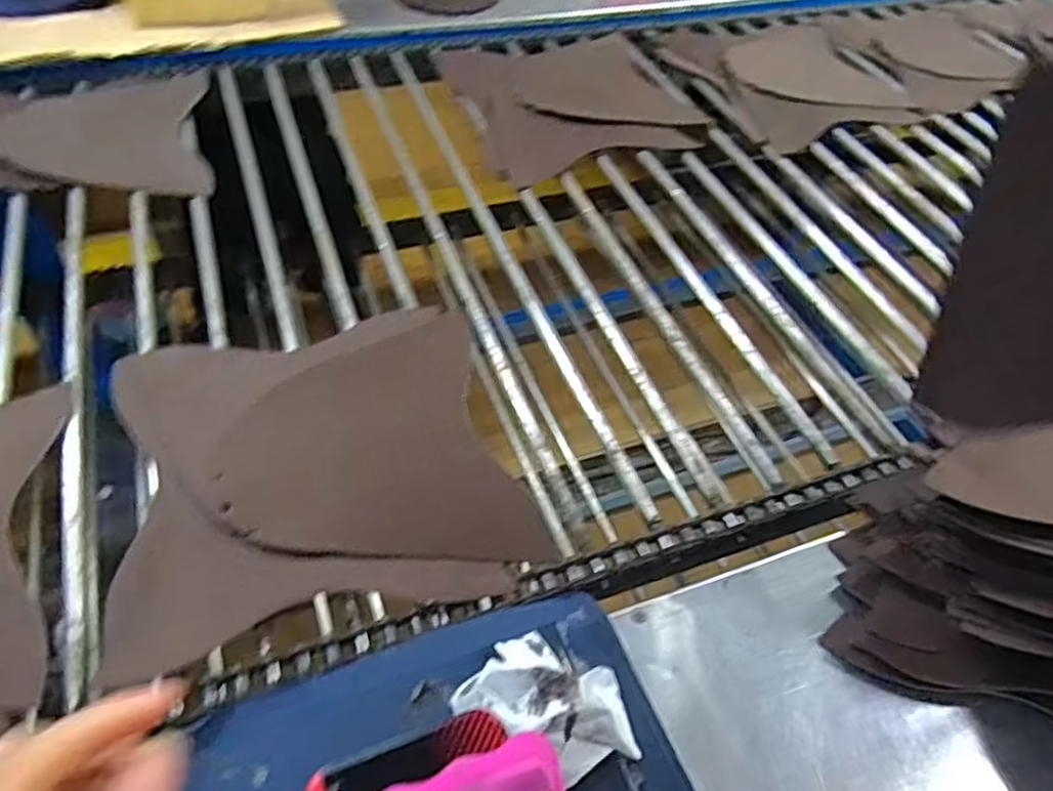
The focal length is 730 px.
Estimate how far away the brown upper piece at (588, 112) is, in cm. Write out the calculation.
Edge pixels: (488, 162), (701, 110)
Physical span: about 29.2 cm
Apparent span = sqrt((701 - 488)^2 + (162 - 110)^2) = 219 px
Depth = focal length * physical span / apparent span = 730 * 29.2 / 219 = 97.3 cm
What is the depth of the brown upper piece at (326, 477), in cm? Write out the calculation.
Edge pixels: (102, 659), (556, 546)
Physical span: about 36.0 cm
Apparent span = sqrt((556 - 102)^2 + (659 - 546)^2) = 468 px
Depth = focal length * physical span / apparent span = 730 * 36.0 / 468 = 56.2 cm
